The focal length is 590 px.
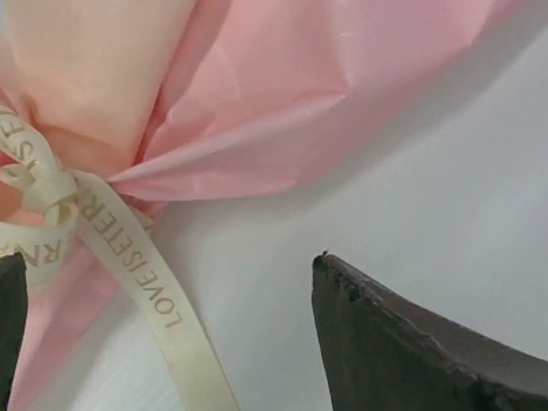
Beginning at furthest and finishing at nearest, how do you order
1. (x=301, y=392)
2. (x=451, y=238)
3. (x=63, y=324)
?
(x=451, y=238)
(x=301, y=392)
(x=63, y=324)

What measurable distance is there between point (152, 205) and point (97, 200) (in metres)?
0.061

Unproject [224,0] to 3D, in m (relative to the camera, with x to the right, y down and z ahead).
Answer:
(-0.021, -0.087, 0.250)

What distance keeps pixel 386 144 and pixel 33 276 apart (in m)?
0.194

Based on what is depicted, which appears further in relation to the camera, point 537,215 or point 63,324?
point 537,215

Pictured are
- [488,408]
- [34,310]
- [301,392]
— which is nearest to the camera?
[488,408]

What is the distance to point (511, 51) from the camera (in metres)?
0.340

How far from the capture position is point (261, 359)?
0.947 feet

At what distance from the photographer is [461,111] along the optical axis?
1.080 feet

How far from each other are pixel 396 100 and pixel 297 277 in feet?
0.327

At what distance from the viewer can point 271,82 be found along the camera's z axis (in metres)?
0.248

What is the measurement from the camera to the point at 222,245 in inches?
11.75

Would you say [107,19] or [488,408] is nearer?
[488,408]

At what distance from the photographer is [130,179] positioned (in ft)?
0.775

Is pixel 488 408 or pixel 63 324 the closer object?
pixel 488 408

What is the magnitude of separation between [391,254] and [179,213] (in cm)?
10.8

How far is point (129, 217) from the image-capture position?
241mm

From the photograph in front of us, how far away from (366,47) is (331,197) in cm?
9.3

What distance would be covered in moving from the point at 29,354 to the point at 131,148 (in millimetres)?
98

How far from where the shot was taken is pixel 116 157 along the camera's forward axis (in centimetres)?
25.6

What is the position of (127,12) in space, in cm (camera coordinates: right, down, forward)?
(-5.8, -7.6, 22.7)

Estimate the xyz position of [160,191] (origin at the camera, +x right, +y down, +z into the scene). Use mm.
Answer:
(-47, -6, 242)

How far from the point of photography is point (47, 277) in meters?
0.211
